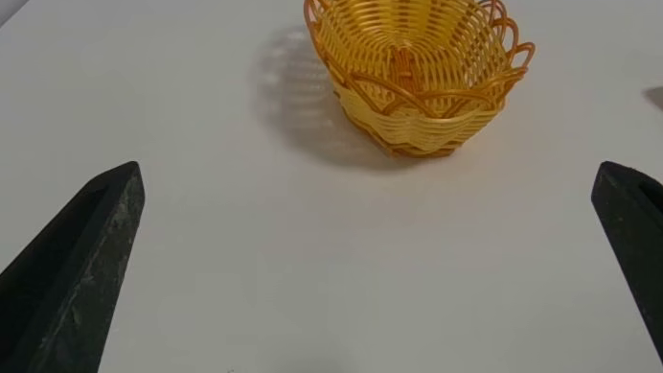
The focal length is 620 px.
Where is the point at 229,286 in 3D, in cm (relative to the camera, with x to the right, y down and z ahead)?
(-4.3, 4.2, 25.7)

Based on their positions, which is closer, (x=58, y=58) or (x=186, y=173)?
(x=186, y=173)

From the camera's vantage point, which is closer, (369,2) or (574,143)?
(574,143)

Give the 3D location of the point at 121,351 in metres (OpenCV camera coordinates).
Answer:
(-0.079, 0.062, 0.230)

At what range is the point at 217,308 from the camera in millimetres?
248

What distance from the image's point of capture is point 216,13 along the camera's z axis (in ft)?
1.56

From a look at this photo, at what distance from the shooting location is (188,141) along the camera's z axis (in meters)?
0.34

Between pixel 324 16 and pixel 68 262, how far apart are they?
1.017ft

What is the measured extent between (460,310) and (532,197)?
88mm

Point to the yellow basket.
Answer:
[416,54]

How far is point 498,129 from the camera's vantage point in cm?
35.9

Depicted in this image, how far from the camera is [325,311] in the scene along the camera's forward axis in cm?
24.8

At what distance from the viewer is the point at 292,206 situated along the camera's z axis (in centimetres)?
29.8

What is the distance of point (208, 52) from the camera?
1.396 ft

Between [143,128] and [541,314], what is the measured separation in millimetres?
231

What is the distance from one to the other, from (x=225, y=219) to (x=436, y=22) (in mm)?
201

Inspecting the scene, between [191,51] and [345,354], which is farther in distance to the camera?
[191,51]

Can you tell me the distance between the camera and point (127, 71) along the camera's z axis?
15.79 inches
